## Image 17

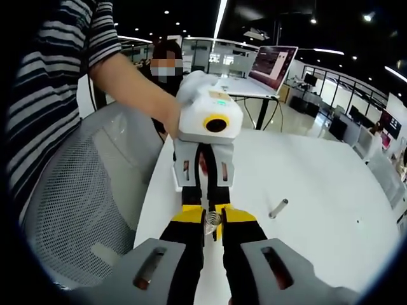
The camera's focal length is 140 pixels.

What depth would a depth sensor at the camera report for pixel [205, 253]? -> 17.1 cm
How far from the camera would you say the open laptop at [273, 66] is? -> 47.5 cm
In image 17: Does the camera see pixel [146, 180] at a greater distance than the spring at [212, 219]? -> yes
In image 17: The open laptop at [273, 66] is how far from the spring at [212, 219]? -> 64.5 cm
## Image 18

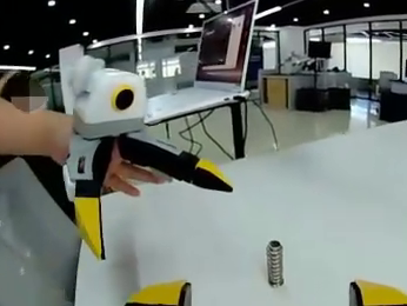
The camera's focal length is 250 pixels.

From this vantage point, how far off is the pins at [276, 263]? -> 21.7 cm
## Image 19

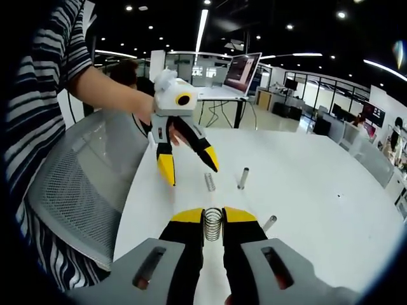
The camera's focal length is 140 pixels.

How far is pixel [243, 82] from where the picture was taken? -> 59.1 cm
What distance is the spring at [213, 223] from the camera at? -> 11.0 cm
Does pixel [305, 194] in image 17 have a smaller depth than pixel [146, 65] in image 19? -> yes
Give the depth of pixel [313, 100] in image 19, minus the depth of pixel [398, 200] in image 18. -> 372.0 cm
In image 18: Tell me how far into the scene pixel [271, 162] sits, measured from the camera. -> 55.2 cm
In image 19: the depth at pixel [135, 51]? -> 384.5 cm
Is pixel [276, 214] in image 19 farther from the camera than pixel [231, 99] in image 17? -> yes
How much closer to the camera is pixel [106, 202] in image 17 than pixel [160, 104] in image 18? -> 47.5 cm
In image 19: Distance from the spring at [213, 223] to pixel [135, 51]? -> 638.2 cm
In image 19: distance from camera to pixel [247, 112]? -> 408.3 cm
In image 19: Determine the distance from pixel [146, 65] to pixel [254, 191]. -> 608.7 cm
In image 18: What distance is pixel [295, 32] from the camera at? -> 533.8 cm
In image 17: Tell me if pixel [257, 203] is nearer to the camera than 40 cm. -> yes
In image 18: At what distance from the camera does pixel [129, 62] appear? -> 534.3 cm
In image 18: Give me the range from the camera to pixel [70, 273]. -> 30.5 cm
